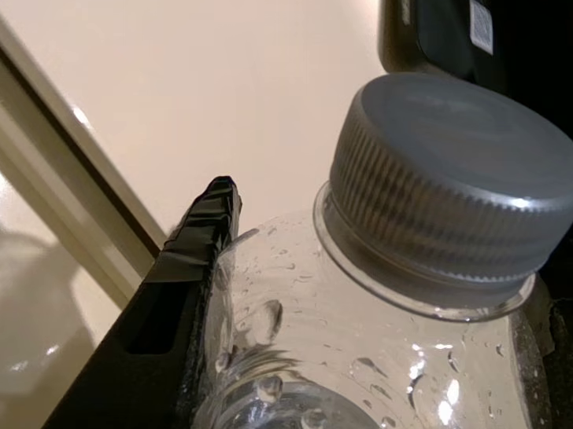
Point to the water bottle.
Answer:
(393, 353)

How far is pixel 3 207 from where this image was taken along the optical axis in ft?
0.888

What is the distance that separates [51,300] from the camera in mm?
283

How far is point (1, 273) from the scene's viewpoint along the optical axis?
0.270 meters

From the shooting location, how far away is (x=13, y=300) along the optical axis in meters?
0.273
